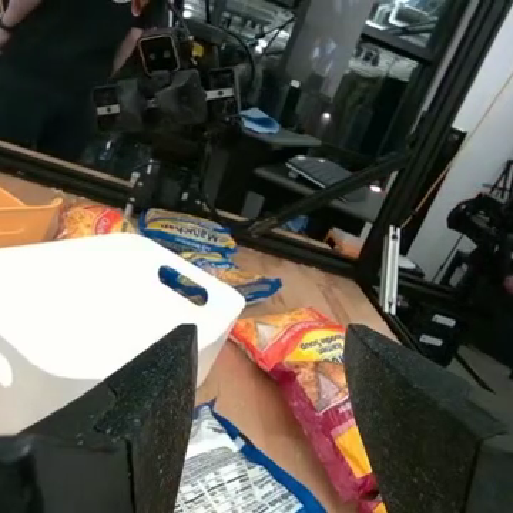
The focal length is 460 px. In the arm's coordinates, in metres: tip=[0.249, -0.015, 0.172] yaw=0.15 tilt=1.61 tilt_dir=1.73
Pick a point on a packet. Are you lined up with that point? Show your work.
Packet: at (294, 341)
Going straight down, the gripper lands: below the picture
Offset right in the picture: about 0.098 m
Offset up in the picture: about 0.281 m
Picture right, in the arm's axes = (cos(yaw), sin(yaw)) = (cos(0.15), sin(0.15)) = (0.989, 0.149)
Picture up, in the arm's axes = (-sin(yaw), cos(yaw)) = (-0.149, 0.989)
Move = offset right * picture right + offset up * picture up = 0.098 * (0.989, 0.149) + 0.281 * (-0.149, 0.989) = (0.055, 0.293) m
Goal = tip + move = (0.249, -0.015) + (0.055, 0.293) = (0.304, 0.278) m
Length of the move = sqrt(0.055^2 + 0.293^2) = 0.298 m
Lined up (within 0.02 m)? 0.298 >= 0.02, so no
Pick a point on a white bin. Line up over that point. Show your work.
White bin: at (37, 362)
Going straight down, the gripper lands: below the picture
Offset right in the picture: about -0.076 m
Offset up in the picture: about 0.106 m
Picture right, in the arm's axes = (cos(yaw), sin(yaw)) = (cos(0.15), sin(0.15)) = (0.989, 0.149)
Picture up, in the arm's axes = (-sin(yaw), cos(yaw)) = (-0.149, 0.989)
Move = offset right * picture right + offset up * picture up = -0.076 * (0.989, 0.149) + 0.106 * (-0.149, 0.989) = (-0.091, 0.094) m
Goal = tip + move = (0.249, -0.015) + (-0.091, 0.094) = (0.158, 0.079) m
Length of the move = sqrt((-0.091)^2 + 0.094^2) = 0.131 m
Lined up before the move (within 0.02 m)? 0.131 >= 0.02, so no
